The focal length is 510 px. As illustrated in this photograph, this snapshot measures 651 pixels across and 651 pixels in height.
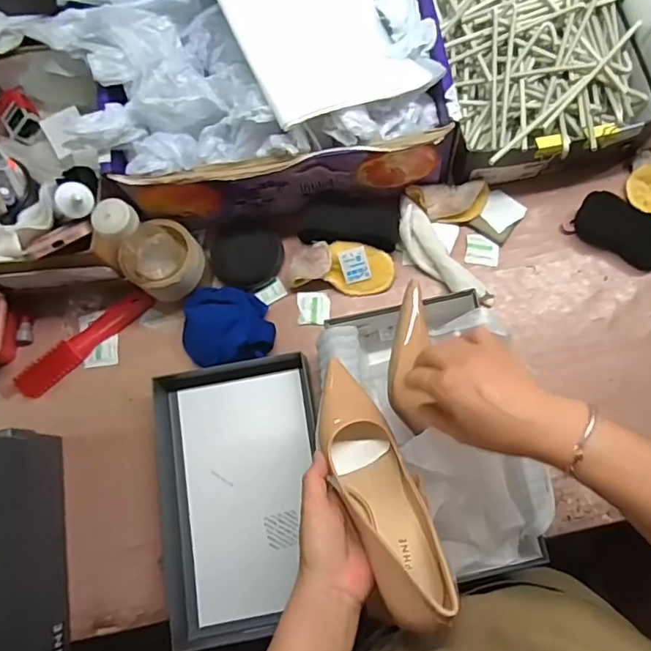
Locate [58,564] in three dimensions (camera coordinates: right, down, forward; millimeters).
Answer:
(-300, 275, 627)

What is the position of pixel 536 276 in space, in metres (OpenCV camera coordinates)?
(0.284, -0.065, 0.656)

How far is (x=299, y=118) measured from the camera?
560 mm

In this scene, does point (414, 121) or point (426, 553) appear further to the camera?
point (414, 121)

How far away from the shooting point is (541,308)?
64.5 cm

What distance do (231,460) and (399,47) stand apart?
533mm

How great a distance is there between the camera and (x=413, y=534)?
41.8cm

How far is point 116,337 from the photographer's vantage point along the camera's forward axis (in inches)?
28.05

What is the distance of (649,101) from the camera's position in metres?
0.617

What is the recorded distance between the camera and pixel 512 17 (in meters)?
0.616

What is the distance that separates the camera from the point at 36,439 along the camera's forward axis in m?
0.628

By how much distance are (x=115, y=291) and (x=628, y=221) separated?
2.219 ft

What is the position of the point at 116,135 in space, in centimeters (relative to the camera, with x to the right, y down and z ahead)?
(-21.9, -20.3, 58.9)

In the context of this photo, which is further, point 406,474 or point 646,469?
point 406,474

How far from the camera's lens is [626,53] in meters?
0.627

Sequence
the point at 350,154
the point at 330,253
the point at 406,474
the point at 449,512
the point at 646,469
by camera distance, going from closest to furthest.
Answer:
the point at 646,469 < the point at 406,474 < the point at 449,512 < the point at 350,154 < the point at 330,253

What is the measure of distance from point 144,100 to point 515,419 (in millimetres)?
490

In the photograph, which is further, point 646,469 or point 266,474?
point 266,474

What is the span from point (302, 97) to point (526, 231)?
338 mm

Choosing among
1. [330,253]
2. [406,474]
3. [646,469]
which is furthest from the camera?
[330,253]

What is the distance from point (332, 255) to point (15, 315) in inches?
16.43

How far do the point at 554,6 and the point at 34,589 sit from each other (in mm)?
904

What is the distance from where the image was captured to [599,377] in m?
0.598
